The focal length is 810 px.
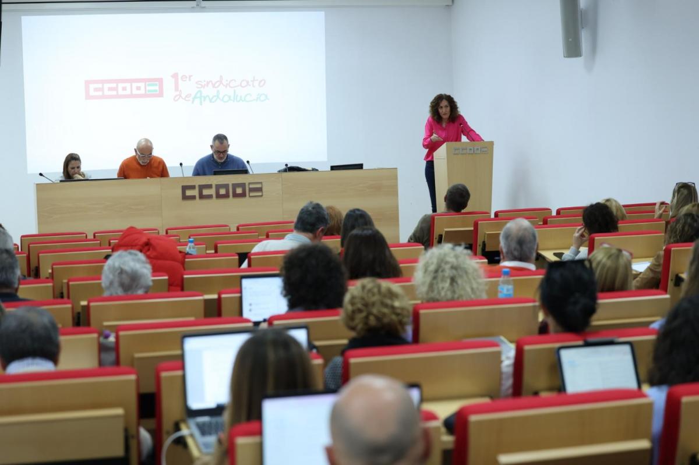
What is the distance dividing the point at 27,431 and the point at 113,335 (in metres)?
1.07

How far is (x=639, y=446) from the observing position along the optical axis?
2031mm

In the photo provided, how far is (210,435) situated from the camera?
2.47 meters

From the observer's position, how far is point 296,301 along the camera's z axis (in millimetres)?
3328

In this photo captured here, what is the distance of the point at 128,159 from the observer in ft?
30.0

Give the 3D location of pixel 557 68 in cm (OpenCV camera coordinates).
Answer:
(241, -190, 936)

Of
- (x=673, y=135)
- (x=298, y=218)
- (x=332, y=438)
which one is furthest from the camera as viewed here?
(x=673, y=135)

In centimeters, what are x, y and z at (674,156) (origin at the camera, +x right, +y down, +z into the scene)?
(293, -68, 729)

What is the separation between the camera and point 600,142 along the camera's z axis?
8.56 metres

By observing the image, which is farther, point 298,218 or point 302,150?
point 302,150

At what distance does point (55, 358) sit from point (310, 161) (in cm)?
963

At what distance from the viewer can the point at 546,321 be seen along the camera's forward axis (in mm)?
3381

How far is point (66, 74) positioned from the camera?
11562 mm

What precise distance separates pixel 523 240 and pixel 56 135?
30.0 ft

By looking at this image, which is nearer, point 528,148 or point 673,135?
point 673,135

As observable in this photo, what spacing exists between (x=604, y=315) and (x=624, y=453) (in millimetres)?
1191

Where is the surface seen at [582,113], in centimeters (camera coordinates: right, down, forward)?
(256, -131, 888)

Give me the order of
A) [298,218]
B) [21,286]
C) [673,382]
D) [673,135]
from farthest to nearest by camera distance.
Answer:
[673,135] → [298,218] → [21,286] → [673,382]

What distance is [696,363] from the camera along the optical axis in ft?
7.78

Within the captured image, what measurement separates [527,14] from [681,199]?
5031 millimetres

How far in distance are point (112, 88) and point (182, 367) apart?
989cm

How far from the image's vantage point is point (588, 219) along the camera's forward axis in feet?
16.6

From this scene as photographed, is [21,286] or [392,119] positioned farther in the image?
[392,119]
